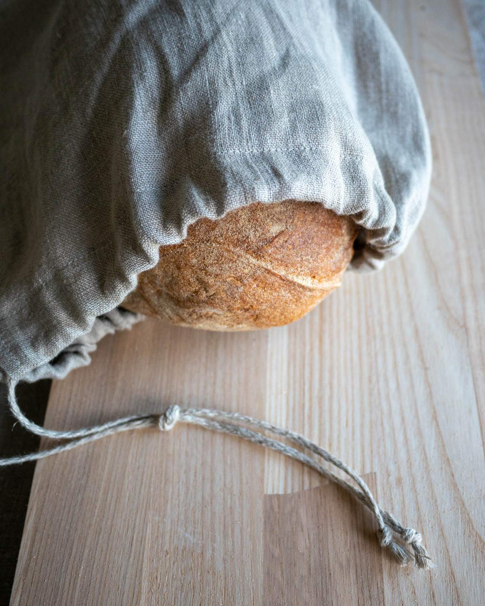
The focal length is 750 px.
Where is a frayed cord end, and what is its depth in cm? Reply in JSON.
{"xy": [417, 549], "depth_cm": 41.2}
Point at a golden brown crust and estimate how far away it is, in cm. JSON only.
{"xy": [248, 267], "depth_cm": 39.2}
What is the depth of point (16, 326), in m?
0.409
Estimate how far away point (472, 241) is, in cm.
52.1
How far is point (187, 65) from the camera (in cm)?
38.3
